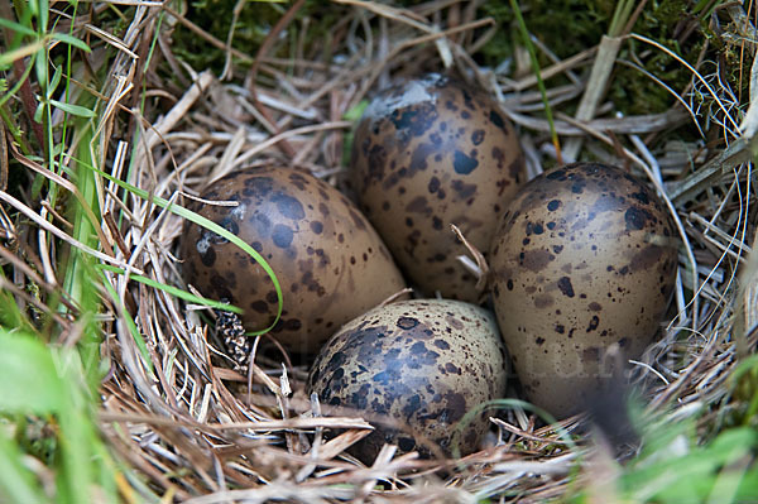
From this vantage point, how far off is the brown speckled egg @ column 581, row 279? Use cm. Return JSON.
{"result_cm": 19.3}

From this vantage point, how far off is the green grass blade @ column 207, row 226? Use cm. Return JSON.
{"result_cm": 18.7}

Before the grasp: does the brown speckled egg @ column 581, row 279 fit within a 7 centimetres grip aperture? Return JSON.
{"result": true}

